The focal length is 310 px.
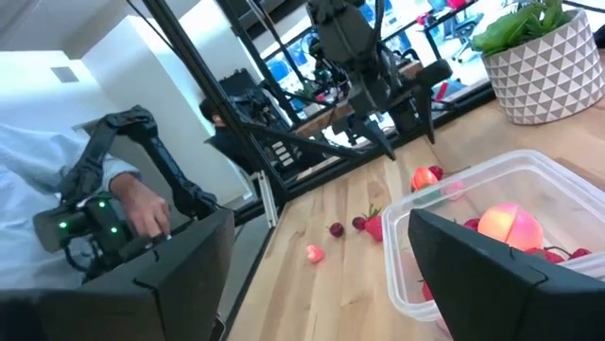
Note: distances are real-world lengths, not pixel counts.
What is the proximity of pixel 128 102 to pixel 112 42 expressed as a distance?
72.4 cm

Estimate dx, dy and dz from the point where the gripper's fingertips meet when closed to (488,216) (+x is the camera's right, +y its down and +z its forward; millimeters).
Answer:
(167, 24, 180)

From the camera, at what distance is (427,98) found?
412 mm

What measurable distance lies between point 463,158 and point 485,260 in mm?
496

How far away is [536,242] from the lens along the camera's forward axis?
0.255 m

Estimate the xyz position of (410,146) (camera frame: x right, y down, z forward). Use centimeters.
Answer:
(24.4, -5.6, 68.1)

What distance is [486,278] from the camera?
72 millimetres

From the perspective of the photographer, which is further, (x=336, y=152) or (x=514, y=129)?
(x=336, y=152)

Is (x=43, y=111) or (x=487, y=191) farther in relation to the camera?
(x=43, y=111)

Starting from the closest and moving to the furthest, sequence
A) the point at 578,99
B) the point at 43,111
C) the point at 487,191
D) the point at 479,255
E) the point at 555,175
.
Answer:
the point at 479,255 → the point at 555,175 → the point at 487,191 → the point at 578,99 → the point at 43,111

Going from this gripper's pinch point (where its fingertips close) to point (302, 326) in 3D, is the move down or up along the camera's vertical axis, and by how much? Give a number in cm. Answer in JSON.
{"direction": "down", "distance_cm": 17.4}

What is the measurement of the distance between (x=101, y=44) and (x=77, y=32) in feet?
1.232

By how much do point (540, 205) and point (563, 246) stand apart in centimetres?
4.9

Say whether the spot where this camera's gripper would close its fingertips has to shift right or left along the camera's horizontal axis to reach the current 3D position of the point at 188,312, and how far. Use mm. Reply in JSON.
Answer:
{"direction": "left", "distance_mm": 36}

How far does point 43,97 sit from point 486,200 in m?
4.423

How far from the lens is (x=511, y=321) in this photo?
6.5 centimetres

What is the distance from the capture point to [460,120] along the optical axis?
64.5cm

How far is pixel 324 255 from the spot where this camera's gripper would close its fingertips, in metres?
0.402

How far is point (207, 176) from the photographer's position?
13.393 ft

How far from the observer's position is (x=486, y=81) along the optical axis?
695 mm

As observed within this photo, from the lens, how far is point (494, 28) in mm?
482

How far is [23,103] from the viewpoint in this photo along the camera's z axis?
3.240m

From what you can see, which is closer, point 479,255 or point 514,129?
point 479,255

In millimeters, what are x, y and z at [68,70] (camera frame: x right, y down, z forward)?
(-2807, -1220, 3682)

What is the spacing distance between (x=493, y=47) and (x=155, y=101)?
401.8 cm

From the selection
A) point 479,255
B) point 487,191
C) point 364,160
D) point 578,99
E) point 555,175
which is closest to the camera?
point 479,255

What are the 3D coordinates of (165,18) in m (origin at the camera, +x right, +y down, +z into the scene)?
(-0.290, -0.329, 0.657)
